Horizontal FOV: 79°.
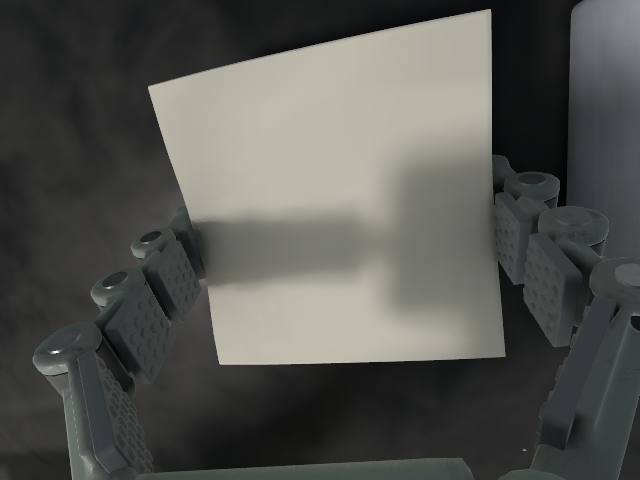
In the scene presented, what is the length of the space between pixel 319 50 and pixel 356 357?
4.14 inches

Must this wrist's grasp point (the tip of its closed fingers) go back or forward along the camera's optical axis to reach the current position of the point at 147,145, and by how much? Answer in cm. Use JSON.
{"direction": "forward", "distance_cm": 4.4}

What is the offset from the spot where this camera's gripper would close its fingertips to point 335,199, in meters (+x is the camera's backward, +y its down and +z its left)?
(0.021, -0.004, 0.001)

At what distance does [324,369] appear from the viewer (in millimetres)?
213

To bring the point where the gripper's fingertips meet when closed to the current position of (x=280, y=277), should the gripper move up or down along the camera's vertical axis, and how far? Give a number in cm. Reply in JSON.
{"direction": "down", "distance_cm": 2.3}

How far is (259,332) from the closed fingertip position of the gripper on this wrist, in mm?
54

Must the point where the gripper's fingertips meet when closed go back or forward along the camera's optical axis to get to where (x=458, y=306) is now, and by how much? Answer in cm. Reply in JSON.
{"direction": "back", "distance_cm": 1.9}

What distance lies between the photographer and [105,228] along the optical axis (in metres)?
0.211

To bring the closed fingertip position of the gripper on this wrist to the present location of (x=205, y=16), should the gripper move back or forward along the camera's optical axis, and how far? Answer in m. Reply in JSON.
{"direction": "forward", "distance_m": 0.021}

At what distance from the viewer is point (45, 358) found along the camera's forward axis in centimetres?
9.1

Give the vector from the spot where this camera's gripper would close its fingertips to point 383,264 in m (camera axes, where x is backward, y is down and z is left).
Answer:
(0.018, 0.018, -0.016)

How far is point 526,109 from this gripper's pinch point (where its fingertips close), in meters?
0.091

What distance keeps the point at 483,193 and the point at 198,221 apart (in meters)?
0.097

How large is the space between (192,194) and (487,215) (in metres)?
0.099

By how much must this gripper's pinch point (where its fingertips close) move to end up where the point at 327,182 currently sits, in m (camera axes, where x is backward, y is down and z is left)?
(0.022, -0.009, 0.003)

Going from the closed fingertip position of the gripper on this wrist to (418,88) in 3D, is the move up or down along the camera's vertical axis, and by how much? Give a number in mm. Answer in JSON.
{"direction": "up", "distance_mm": 35}

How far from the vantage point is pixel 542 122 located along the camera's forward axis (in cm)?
16.0

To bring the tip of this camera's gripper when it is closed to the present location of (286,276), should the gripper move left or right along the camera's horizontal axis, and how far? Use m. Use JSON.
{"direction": "left", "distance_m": 0.018}

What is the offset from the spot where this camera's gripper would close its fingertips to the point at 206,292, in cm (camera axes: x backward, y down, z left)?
(-6.2, 3.8, 6.8)

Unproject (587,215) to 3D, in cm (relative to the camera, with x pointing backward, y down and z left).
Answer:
(-9.6, -0.6, -6.6)
